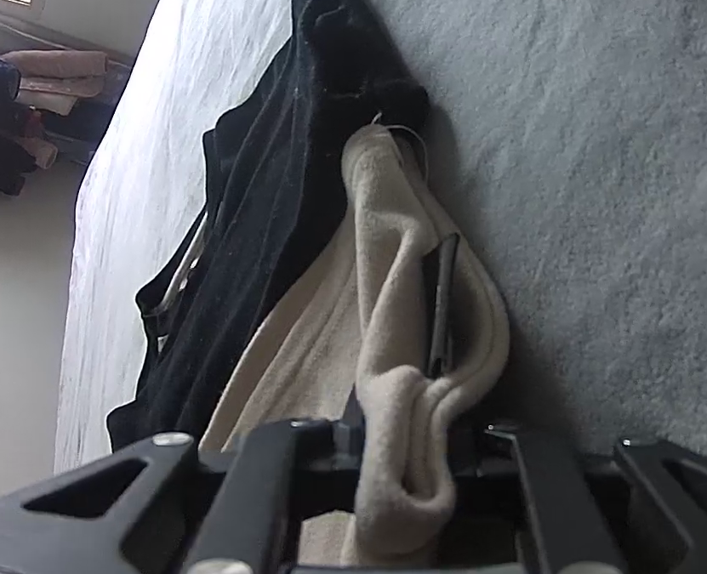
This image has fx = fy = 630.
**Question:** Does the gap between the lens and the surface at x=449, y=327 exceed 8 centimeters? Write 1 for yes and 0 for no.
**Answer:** 1

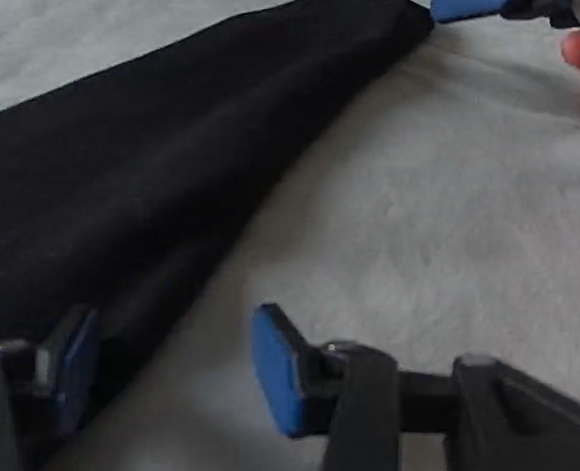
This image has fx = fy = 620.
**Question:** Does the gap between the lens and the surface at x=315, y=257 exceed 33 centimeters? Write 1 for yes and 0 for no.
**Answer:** 0

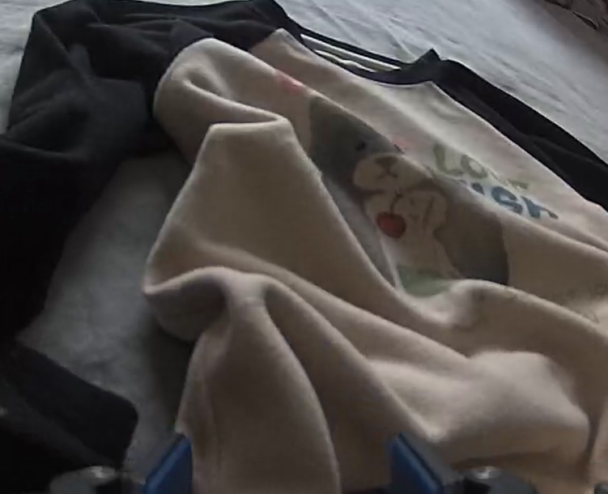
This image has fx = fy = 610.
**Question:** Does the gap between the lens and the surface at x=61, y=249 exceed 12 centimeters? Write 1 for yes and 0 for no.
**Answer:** 1

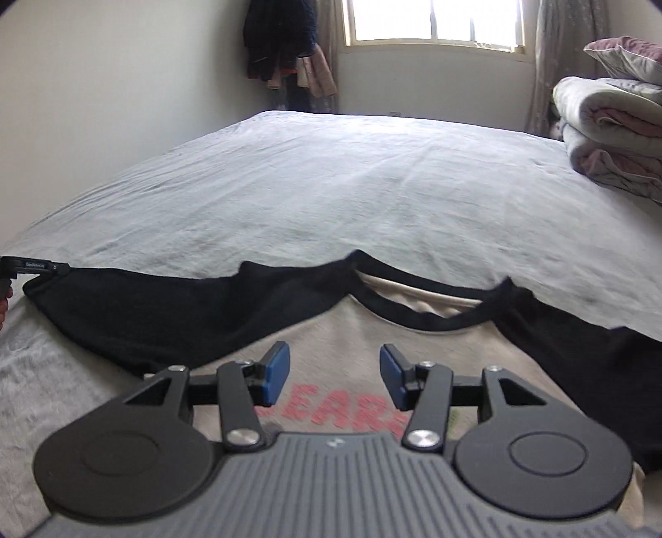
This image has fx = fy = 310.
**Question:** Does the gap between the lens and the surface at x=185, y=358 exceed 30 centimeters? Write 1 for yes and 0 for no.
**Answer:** 0

